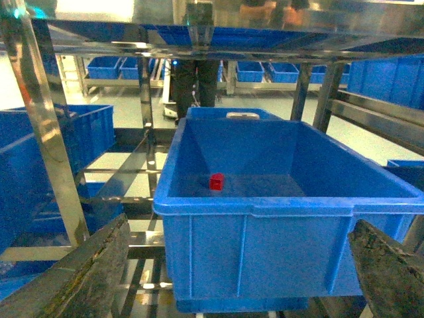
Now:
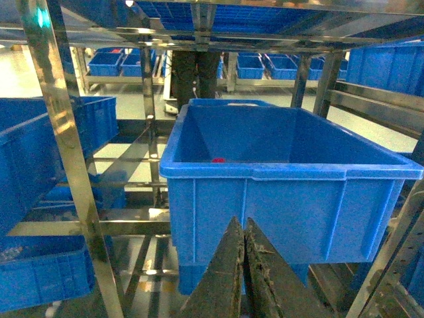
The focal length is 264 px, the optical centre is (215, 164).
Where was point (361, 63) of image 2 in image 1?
[363, 69]
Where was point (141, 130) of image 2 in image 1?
[139, 140]
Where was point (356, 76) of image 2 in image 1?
[358, 83]
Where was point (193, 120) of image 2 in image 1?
[191, 133]
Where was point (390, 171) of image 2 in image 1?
[399, 205]
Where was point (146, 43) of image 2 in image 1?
[143, 54]
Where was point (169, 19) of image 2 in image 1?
[167, 31]
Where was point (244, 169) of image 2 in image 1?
[244, 205]
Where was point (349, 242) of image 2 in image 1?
[354, 276]
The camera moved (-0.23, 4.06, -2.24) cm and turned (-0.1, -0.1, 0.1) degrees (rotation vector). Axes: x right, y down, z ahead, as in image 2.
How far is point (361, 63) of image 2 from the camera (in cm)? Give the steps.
Match in image 1: (363, 69)
Lens distortion: small
With the camera's turn undone = (363, 69) rotated by (0.1, 0.1, -0.1) degrees = (364, 68)
Parallax in y = 68 - 63 = 5 px, too small to triangulate
Depth by eye ≈ 107.2 cm
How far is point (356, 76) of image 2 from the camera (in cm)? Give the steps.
Match in image 1: (358, 83)
Lens distortion: small
With the camera's turn undone = (358, 83) rotated by (0.1, 0.1, -0.1) degrees = (359, 82)
Parallax in y = 82 - 76 = 6 px, too small to triangulate
Depth by eye ≈ 110.1 cm
